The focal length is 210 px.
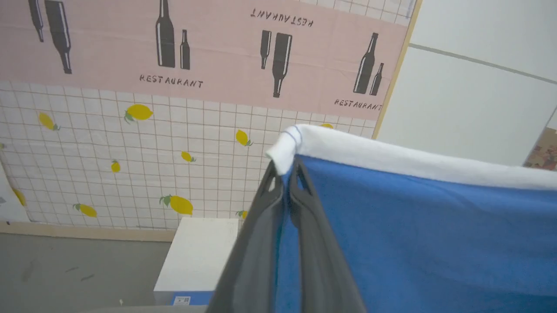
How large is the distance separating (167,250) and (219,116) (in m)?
0.579

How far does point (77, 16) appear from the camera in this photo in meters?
0.495

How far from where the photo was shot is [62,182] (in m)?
0.681

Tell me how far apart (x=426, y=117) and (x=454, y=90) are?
159mm

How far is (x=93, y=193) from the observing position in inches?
28.11

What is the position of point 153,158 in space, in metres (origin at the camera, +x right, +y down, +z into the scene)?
(-0.402, 0.034, 0.687)

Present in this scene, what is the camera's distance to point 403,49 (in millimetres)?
645

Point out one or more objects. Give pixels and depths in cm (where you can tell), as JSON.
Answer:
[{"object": "white box", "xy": [196, 252], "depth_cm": 68.9}, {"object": "white waistband", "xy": [391, 158]}]

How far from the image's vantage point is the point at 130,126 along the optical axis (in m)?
0.631

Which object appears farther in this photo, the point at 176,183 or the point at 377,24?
the point at 176,183

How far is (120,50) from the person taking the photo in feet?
1.779

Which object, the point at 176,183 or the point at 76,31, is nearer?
the point at 76,31

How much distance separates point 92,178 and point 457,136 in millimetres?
1554

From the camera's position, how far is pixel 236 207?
818 mm

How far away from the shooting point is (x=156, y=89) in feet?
1.959

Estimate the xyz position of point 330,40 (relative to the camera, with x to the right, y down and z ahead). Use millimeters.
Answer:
(155, -311, 609)

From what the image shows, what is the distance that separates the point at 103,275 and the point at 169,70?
729 millimetres

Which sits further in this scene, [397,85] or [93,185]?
[397,85]
